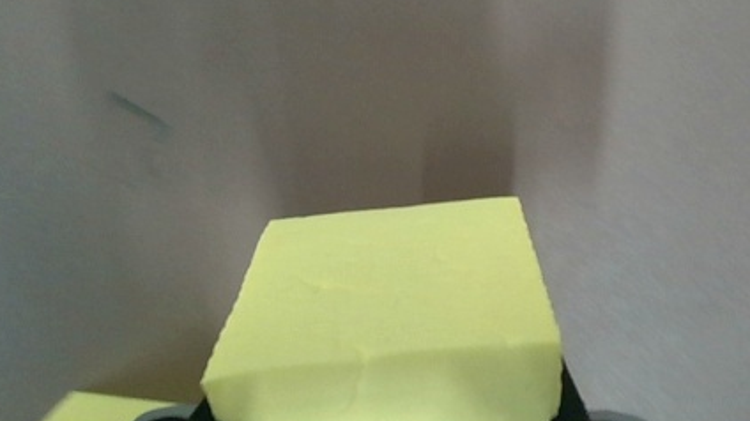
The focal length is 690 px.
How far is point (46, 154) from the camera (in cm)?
20.1
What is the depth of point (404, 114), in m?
0.19
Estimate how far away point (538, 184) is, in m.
0.19
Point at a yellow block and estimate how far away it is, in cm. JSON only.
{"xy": [388, 359], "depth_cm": 11.4}
